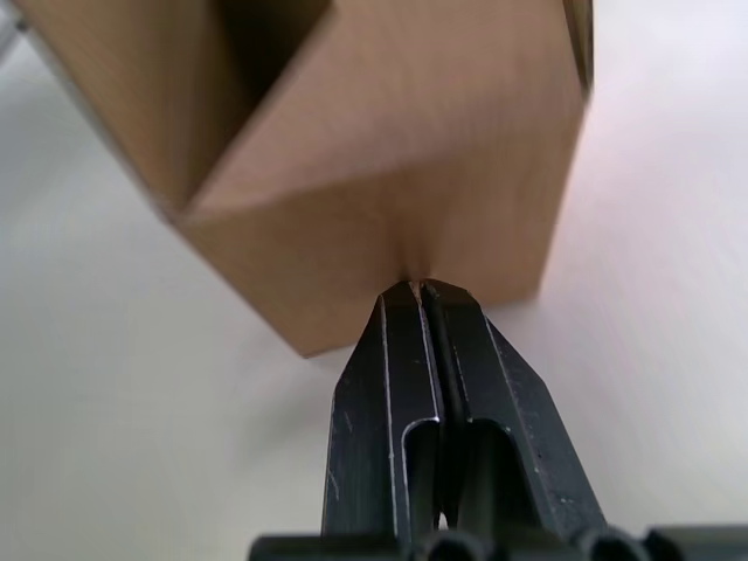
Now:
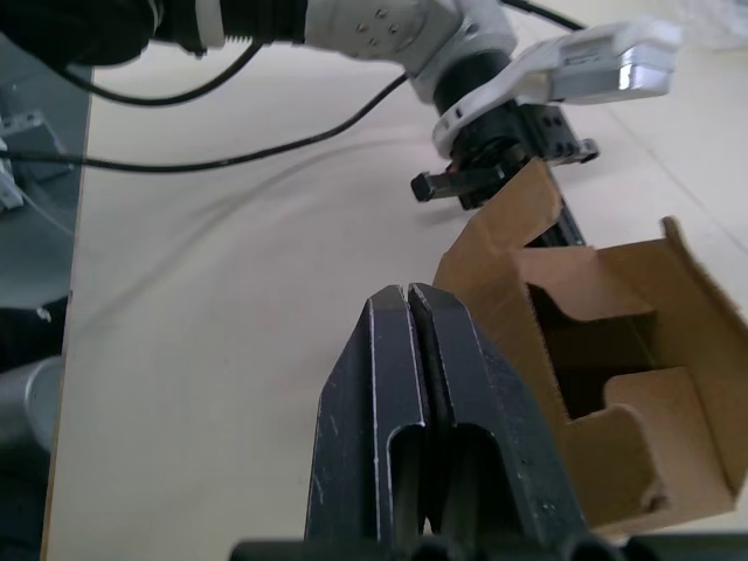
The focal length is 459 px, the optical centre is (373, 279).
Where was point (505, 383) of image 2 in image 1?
on the gripper
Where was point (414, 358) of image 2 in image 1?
on the gripper
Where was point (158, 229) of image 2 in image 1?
out of view
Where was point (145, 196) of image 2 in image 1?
out of view
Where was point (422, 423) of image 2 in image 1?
on the gripper
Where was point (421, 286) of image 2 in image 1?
on the gripper
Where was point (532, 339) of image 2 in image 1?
on the gripper
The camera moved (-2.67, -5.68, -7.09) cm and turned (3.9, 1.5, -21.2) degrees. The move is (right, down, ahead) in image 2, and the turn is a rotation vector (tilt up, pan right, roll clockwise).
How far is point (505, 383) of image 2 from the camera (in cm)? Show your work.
Same point in image 1: it moves with the camera, so can't triangulate
Depth ≈ 6.6 cm
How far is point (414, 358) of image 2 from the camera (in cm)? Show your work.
Same point in image 1: it moves with the camera, so can't triangulate
Depth ≈ 6.8 cm
